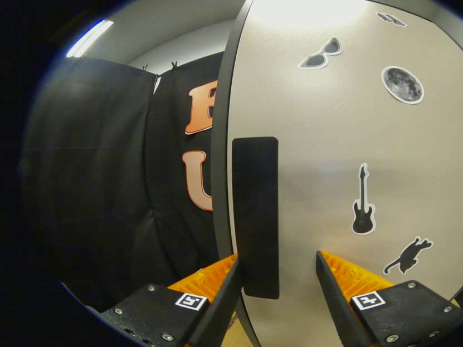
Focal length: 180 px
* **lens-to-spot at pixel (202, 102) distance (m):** 0.802
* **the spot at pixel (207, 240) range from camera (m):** 0.795
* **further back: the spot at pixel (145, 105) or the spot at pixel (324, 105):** spot at pixel (145, 105)
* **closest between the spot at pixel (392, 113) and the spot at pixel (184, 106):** spot at pixel (392, 113)
